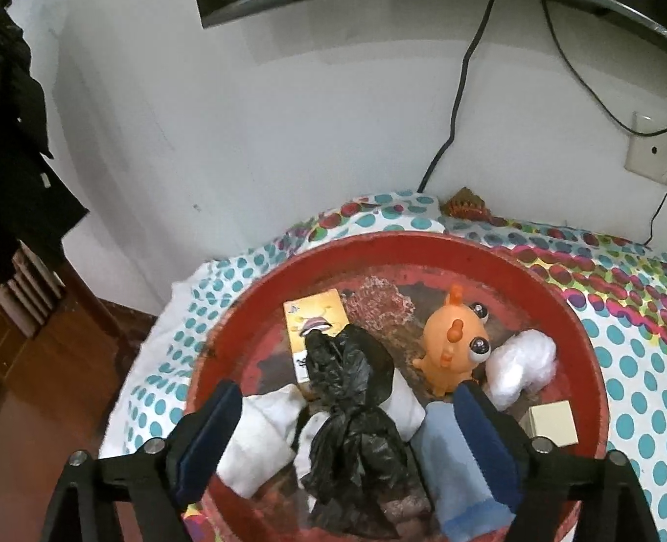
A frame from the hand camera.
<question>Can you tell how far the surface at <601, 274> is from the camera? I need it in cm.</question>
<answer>Approximately 26.2 cm.</answer>
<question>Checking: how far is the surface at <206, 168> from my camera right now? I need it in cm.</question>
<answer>Approximately 50.3 cm.</answer>
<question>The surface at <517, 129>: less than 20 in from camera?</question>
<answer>Yep.</answer>
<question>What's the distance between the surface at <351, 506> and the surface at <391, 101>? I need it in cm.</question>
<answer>Approximately 40.5 cm.</answer>
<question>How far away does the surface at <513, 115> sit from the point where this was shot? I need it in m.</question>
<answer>Approximately 0.283 m.</answer>
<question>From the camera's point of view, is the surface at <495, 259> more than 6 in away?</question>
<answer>Yep.</answer>
